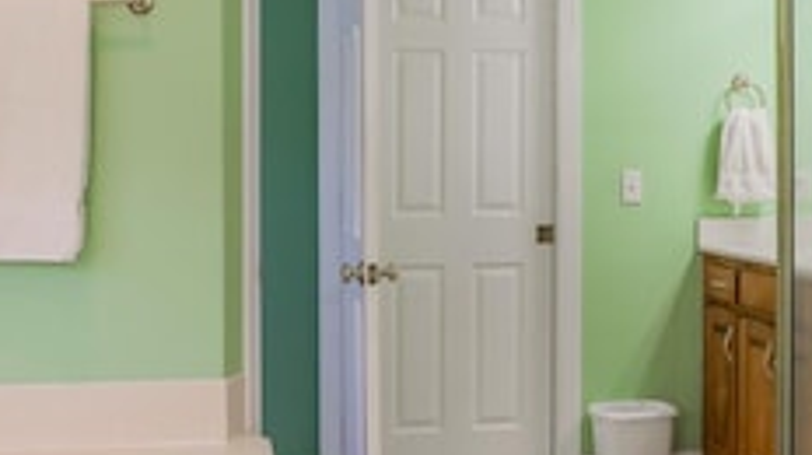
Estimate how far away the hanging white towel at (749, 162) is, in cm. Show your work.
Edge pixels: (743, 102), (743, 207)
Real span: about 37.1 cm
Apparent span = 207 - 102 = 105 px
Focal length: about 1510 px
Depth = focal length * real span / apparent span = 1510 * 37.1 / 105 = 533.5 cm
